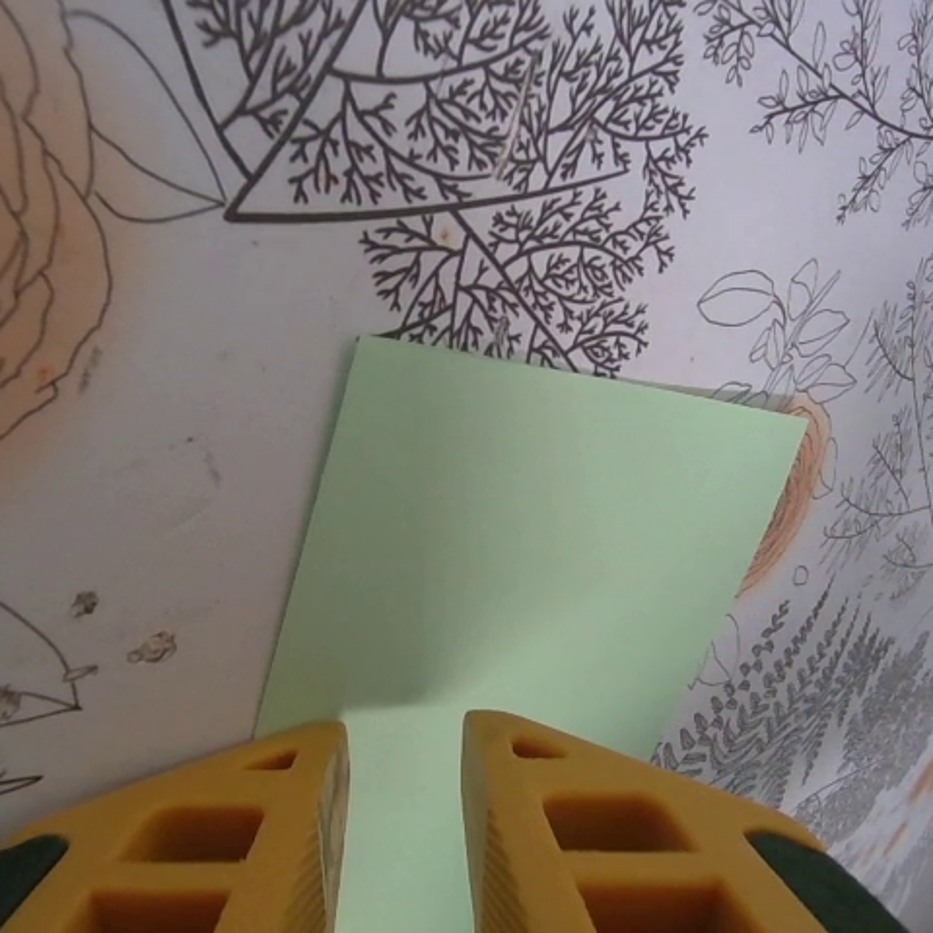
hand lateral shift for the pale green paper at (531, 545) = 1.7 centimeters right.
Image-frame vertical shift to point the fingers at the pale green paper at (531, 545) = Up.
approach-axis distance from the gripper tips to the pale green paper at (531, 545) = 1.9 centimeters.
